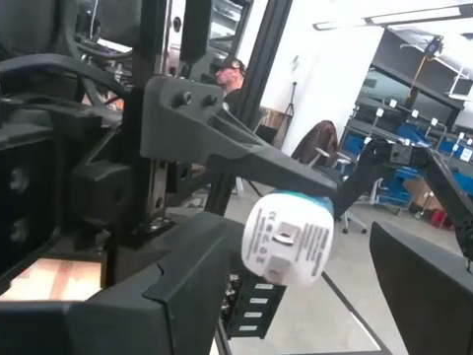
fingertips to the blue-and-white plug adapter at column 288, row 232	10 millimetres
